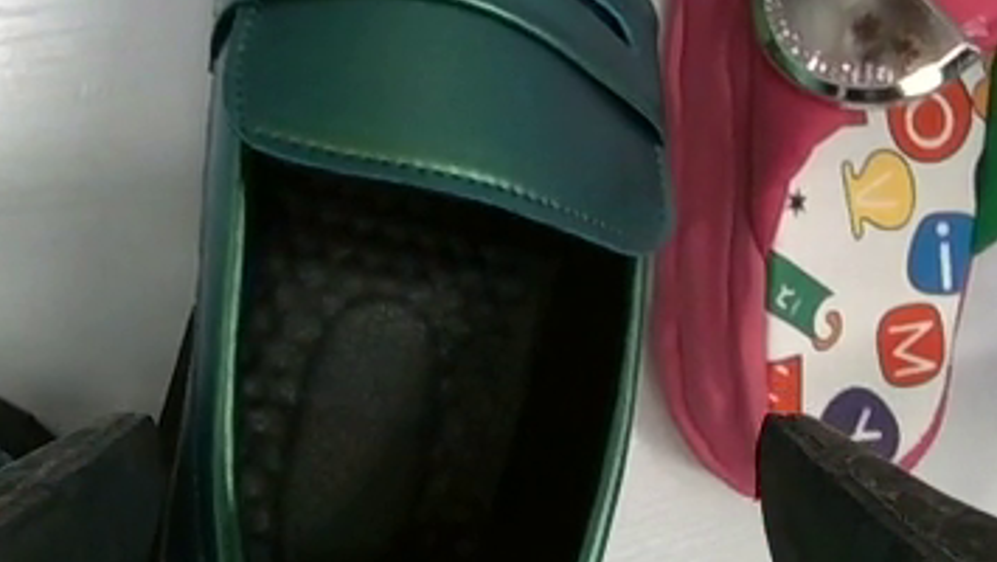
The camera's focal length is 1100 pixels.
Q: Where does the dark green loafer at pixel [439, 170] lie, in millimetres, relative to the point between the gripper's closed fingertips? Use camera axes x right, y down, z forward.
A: (-3, -39, 23)
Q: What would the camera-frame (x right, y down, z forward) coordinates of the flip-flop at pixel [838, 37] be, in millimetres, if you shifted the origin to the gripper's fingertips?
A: (79, -76, 87)
